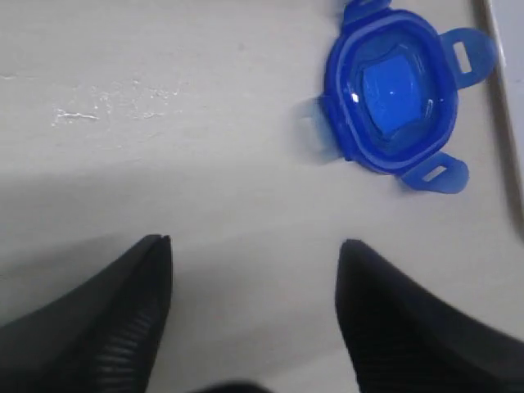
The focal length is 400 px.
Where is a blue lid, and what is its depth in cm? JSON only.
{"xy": [395, 77], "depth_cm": 21.9}
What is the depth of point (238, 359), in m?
0.180
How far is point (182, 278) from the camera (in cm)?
16.9
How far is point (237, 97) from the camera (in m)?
0.180
